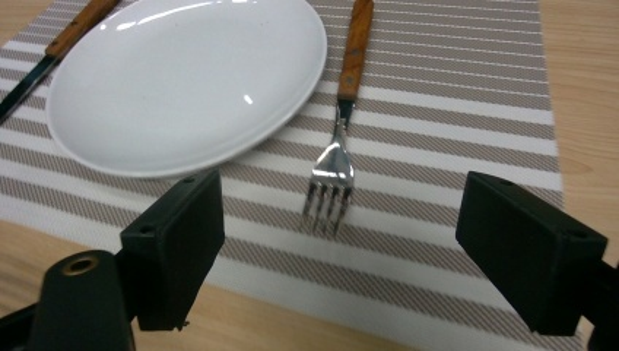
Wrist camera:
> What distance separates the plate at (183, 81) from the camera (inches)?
9.3
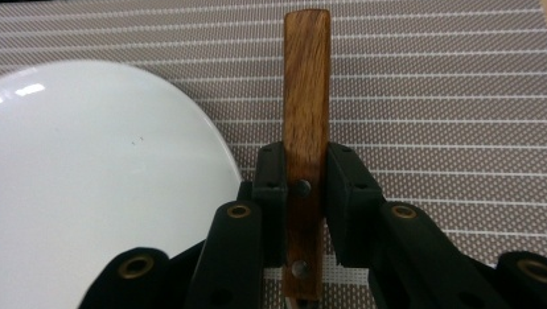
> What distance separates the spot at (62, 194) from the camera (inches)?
5.6
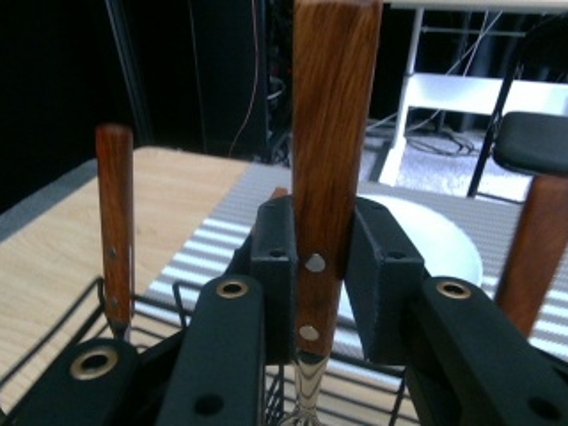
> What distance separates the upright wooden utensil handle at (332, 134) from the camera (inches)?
2.9
